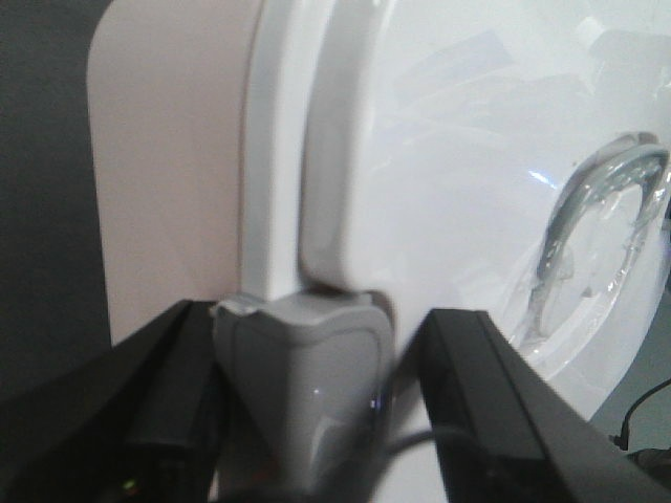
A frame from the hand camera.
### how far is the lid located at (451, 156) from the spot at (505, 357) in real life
Approx. 42 mm

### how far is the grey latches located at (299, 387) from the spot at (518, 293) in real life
Approx. 105 mm

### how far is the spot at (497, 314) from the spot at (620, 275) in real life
Approx. 140 mm

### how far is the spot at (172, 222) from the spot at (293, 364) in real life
Approx. 40 mm

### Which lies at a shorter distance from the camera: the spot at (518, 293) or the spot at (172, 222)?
The spot at (172, 222)

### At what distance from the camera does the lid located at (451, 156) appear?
Approx. 108 mm

